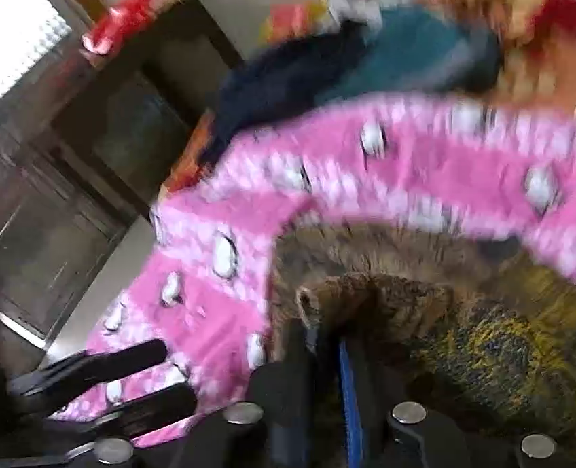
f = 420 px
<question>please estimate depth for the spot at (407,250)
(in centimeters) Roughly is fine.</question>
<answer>25cm.</answer>
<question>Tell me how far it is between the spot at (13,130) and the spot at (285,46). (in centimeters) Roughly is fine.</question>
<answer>207cm.</answer>
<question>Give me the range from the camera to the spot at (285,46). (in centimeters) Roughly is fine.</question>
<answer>56cm.</answer>
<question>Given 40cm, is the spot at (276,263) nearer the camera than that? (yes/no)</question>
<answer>Yes.</answer>
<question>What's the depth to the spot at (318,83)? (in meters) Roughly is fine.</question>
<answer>0.53m.</answer>
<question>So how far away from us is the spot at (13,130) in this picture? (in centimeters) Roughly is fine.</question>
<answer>192cm.</answer>
